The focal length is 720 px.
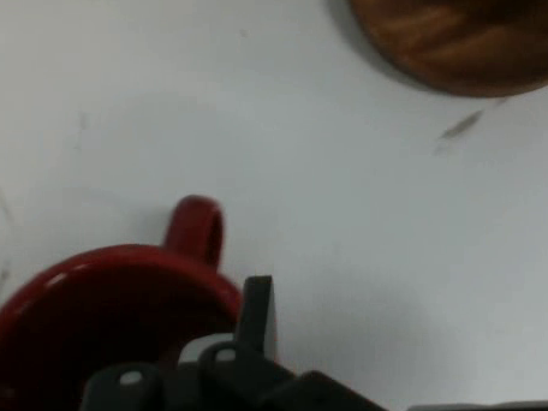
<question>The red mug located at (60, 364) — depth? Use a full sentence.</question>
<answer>The red mug located at (60, 364) sits 27.0 cm from the camera.</answer>
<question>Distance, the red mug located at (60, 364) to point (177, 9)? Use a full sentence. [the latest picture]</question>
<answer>In the real scene, the red mug located at (60, 364) and point (177, 9) are separated by 17.7 cm, point to point.</answer>
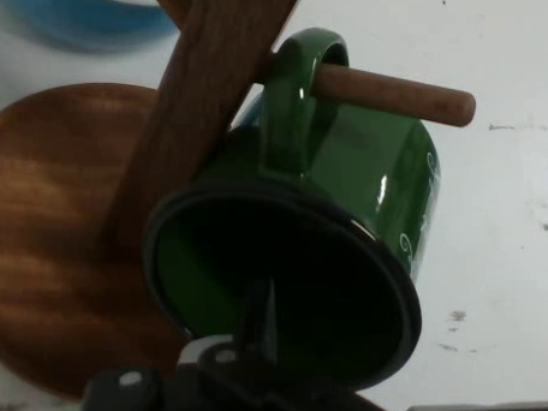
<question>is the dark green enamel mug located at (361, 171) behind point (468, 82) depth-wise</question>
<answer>No.</answer>
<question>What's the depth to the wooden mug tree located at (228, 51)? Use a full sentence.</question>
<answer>The range from the camera to the wooden mug tree located at (228, 51) is 19.7 cm.</answer>
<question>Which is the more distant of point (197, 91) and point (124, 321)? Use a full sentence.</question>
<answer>Of point (197, 91) and point (124, 321), the more distant from the viewpoint is point (124, 321).</answer>
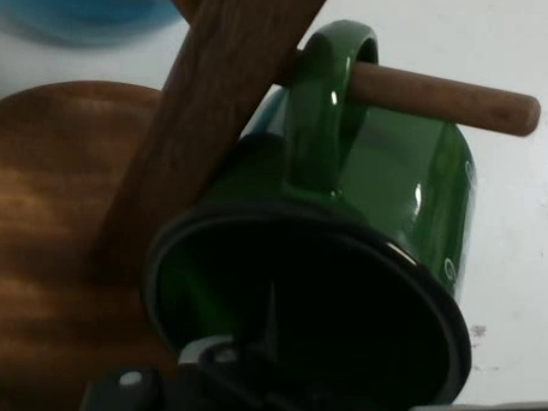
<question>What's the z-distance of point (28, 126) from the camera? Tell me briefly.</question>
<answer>Point (28, 126) has a depth from the camera of 28.2 cm.</answer>
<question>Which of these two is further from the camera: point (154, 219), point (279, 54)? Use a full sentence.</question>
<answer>Of the pair point (154, 219) and point (279, 54), the one farther out is point (154, 219).</answer>
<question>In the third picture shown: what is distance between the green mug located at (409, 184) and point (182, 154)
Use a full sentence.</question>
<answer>A straight line from the green mug located at (409, 184) to point (182, 154) would be 6.3 cm long.</answer>
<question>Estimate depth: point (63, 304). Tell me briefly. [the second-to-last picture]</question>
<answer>Point (63, 304) appears at a camera distance of 28.6 cm.</answer>
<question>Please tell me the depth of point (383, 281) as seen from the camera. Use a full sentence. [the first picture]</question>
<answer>The estimated depth of point (383, 281) from the camera is 31.7 cm.</answer>
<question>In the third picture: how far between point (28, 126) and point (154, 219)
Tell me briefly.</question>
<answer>Straight-line distance, point (28, 126) to point (154, 219): 8.3 cm.</answer>
